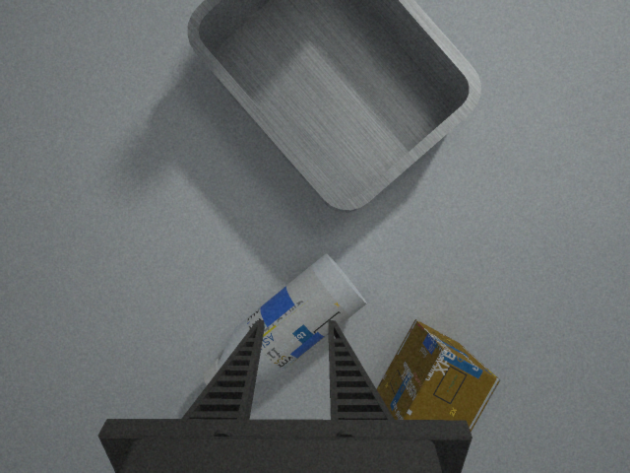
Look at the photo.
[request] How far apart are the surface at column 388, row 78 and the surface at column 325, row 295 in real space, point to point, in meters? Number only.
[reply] 0.18
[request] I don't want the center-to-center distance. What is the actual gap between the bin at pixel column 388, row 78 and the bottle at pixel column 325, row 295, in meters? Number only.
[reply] 0.03
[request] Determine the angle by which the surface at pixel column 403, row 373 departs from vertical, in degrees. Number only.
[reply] 0
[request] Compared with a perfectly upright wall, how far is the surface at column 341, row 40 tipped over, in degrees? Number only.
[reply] 90
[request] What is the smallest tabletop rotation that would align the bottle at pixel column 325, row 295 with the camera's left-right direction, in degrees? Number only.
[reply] 39
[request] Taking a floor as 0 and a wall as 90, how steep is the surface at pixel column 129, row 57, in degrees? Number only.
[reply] 0
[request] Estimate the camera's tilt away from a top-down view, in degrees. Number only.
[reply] 3
